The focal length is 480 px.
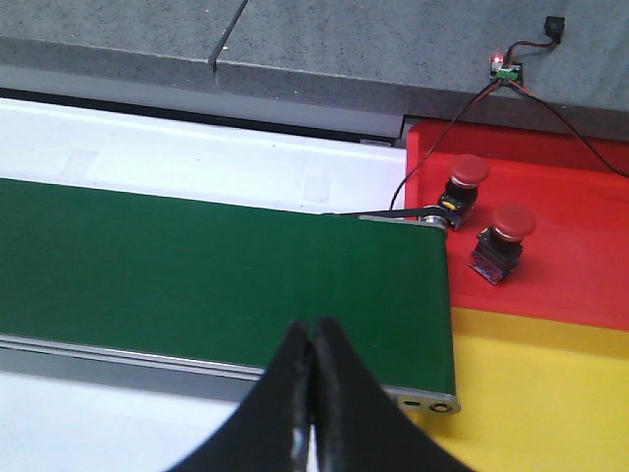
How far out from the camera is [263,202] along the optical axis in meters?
0.53

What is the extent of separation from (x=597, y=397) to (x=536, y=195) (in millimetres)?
231

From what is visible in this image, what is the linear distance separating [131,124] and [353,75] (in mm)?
286

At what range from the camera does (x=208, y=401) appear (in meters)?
0.39

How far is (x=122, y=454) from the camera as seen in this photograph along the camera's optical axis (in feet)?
1.20

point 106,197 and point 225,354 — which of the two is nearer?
point 225,354

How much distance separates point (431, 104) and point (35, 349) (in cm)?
44.0

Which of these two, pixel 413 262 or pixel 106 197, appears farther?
pixel 106 197

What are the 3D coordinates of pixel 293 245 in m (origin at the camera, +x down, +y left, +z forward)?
(0.018, 0.015, 0.409)

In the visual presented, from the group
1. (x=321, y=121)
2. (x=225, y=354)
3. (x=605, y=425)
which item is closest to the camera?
(x=225, y=354)

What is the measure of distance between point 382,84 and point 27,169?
1.352 feet

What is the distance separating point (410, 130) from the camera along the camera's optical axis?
57.4cm

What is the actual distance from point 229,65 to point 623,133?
1.423 feet

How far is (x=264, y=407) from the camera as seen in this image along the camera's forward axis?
0.08 meters

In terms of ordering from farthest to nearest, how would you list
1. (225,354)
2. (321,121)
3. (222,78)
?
(321,121) → (222,78) → (225,354)

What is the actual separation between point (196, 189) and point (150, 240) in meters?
0.15

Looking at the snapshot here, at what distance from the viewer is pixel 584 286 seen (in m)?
0.47

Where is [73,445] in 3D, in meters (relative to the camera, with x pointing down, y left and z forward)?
(0.167, 0.180, 0.369)

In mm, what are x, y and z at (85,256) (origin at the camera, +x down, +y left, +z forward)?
(26, 184, 396)

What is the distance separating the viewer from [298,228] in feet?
1.38

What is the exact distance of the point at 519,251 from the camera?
0.44m

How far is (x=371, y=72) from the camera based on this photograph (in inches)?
21.12

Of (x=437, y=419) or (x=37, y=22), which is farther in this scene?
(x=37, y=22)
